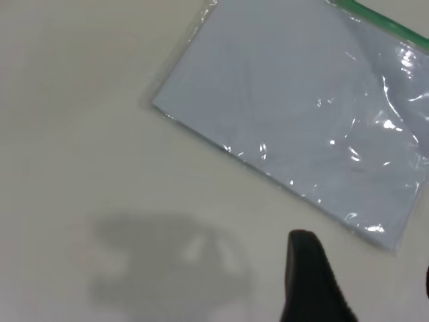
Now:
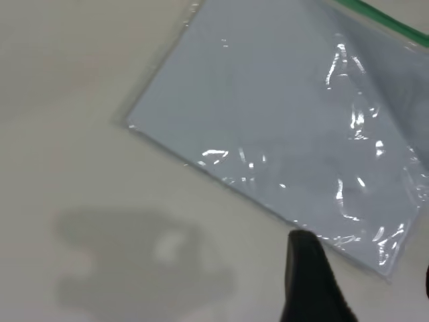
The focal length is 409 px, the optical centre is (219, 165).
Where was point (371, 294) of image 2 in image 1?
[379, 265]
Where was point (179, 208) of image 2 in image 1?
[200, 182]
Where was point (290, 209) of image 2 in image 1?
[302, 185]
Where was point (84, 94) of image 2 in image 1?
[115, 80]
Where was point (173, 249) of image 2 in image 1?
[194, 219]
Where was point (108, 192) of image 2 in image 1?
[137, 167]
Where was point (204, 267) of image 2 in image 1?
[221, 236]
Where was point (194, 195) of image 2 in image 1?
[213, 171]
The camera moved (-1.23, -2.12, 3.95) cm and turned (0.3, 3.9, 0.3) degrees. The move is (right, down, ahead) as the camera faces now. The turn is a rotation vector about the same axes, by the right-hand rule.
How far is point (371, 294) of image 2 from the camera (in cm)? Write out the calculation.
In image 1: (379, 265)
Lens distortion: small
With the camera's turn undone = (379, 265) rotated by (-0.3, -3.9, -0.3) degrees = (348, 264)
Parallax in y = 264 − 294 = -30 px
Pixels from centre = 264 − 165 = 99 px
Depth = (focal length × move down − pixels from centre × move ahead) / parallax = (409 × (-2.12) − 99 × 3.95) / (-30) = (-867.08 − 391.05) / (-30) = -1258.13 / (-30) = 41.9 cm
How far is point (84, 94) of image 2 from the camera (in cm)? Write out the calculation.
In image 1: (115, 80)
Lens distortion: small
With the camera's turn undone = (115, 80) rotated by (-0.3, -3.9, -0.3) degrees = (84, 81)
Parallax in y = 81 − 94 = -13 px
Pixels from centre = 81 − 165 = -84 px
Depth = (focal length × move down − pixels from centre × move ahead) / parallax = (409 × (-2.12) − (-84) × 3.95) / (-13) = (-867.08 − (-331.8)) / (-13) = -535.28 / (-13) = 41.2 cm
